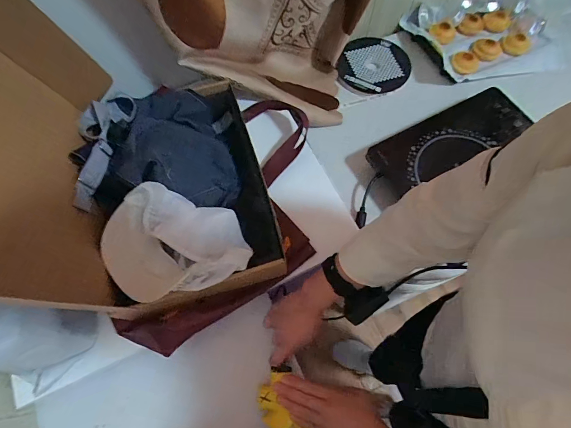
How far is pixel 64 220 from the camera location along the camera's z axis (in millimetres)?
459

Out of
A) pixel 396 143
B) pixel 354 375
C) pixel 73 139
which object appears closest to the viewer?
pixel 73 139

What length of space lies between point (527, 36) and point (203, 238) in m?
0.91

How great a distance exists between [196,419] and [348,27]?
31.95 inches

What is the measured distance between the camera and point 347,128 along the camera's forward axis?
77.9 centimetres

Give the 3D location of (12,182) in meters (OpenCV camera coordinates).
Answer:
(-0.327, -0.037, 0.410)

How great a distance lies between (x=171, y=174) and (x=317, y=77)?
446mm

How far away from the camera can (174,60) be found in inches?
23.41

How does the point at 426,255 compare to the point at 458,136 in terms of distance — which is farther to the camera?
the point at 458,136

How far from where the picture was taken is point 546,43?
32.41 inches

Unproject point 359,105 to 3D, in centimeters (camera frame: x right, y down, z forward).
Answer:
(17.1, -25.0, 79.1)

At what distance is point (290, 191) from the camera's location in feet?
2.05

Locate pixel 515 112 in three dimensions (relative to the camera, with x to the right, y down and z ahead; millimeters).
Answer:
(465, -206, 691)

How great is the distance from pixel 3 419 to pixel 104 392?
129 millimetres

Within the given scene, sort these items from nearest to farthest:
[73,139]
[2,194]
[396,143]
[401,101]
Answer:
[2,194]
[73,139]
[396,143]
[401,101]

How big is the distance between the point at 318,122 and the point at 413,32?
35.8 cm

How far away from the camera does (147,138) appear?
560 mm

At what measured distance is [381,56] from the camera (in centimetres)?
82.1

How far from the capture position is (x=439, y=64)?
31.92 inches

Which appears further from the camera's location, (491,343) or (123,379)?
(123,379)

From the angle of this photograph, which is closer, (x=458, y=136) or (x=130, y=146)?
(x=130, y=146)

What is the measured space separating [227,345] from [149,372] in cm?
13.7

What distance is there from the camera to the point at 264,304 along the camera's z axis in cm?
65.5
